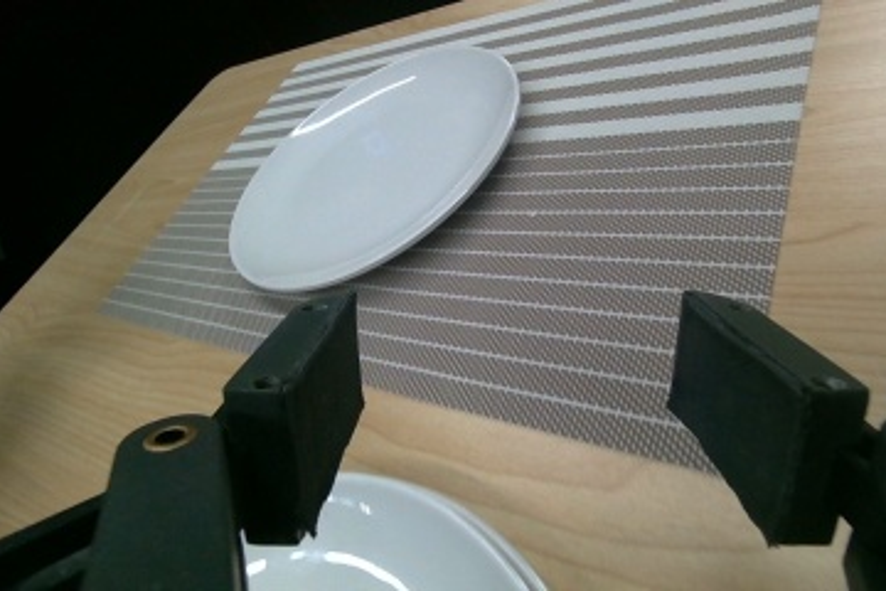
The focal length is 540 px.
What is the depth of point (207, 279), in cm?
36.2
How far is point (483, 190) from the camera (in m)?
0.281
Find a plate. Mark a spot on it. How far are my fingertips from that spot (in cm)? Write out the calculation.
Where the fingertips would meet: pixel (516, 336), depth ~ 11.2 cm
Plate: pixel (385, 158), depth ~ 33.9 cm
Forward = object depth - fingertip depth = 33.9 - 11.2 = 22.7 cm
Right of the fingertips ~ -6.5 cm
Down from the fingertips ~ -9.6 cm
Distance = sqrt(forward**2 + right**2 + down**2) = sqrt(22.7**2 + (-6.5)**2 + (-9.6)**2) = 25.5 cm
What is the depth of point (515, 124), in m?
0.273
